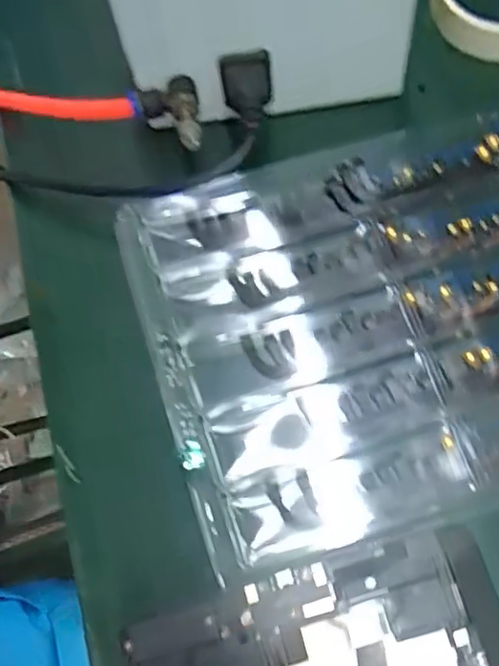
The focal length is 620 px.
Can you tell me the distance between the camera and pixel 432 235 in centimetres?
36.6

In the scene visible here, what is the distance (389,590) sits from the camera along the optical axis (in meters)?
0.25

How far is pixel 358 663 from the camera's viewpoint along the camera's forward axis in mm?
242

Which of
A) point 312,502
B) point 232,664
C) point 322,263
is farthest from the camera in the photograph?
point 322,263

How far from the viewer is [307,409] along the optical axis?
320mm

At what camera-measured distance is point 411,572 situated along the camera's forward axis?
9.98 inches

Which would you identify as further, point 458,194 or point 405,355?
point 458,194

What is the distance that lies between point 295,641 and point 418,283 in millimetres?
203

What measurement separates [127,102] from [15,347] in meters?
0.45

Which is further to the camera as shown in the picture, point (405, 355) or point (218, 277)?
point (218, 277)

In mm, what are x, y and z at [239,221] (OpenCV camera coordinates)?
(-4, -62, 395)

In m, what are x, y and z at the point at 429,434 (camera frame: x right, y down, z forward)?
(0.094, 0.052, 0.307)

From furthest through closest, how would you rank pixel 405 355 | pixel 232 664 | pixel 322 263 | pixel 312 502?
1. pixel 322 263
2. pixel 405 355
3. pixel 312 502
4. pixel 232 664

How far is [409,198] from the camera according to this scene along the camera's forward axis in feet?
1.21

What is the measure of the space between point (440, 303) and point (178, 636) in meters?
0.22

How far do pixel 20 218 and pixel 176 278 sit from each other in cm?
9.8

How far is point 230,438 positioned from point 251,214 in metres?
0.14

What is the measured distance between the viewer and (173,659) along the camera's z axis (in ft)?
0.81

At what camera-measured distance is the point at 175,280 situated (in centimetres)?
36.4

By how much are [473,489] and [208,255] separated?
0.628 feet

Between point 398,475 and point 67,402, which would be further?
point 67,402

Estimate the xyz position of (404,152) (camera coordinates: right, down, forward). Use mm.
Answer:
(93, -102, 383)

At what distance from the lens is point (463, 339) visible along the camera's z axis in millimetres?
330
